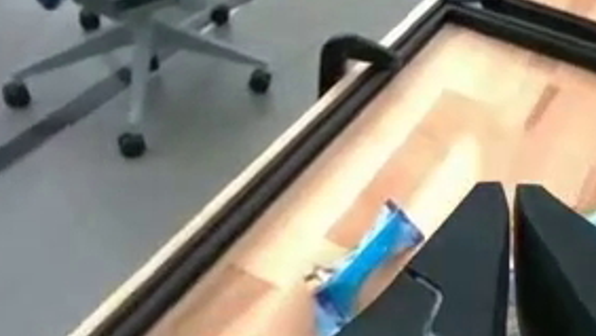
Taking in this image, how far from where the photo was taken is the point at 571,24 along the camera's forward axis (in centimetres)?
73.2

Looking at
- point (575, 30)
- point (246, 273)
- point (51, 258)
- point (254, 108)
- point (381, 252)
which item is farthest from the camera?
point (254, 108)

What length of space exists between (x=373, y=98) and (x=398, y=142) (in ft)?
0.215

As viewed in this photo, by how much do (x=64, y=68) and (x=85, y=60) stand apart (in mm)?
62

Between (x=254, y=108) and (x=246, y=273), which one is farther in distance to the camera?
(x=254, y=108)

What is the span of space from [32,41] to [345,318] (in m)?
2.046

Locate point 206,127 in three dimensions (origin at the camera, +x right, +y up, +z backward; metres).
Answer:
(-0.235, 0.112, -1.932)

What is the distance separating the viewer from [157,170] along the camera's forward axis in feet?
5.999

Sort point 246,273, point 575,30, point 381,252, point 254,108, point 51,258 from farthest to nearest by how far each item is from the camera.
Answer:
point 254,108 → point 51,258 → point 575,30 → point 246,273 → point 381,252

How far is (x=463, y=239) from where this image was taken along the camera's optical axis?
0.271ft

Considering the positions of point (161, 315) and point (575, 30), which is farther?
point (575, 30)

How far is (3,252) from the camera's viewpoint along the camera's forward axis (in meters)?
1.673

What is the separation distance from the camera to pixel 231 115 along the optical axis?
197.0 cm

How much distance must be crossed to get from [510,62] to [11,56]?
73.06 inches

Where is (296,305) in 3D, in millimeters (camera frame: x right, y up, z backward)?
(2, -95, -503)

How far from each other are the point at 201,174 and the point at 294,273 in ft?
4.284

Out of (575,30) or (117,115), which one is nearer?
(575,30)

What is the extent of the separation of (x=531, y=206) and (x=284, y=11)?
229.7cm

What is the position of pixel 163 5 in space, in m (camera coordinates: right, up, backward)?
(-0.334, 0.419, -1.826)

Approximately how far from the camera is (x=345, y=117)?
2.086 feet

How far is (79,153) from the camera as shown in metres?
1.890

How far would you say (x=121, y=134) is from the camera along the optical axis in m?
1.928

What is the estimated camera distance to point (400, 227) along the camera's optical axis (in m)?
0.517
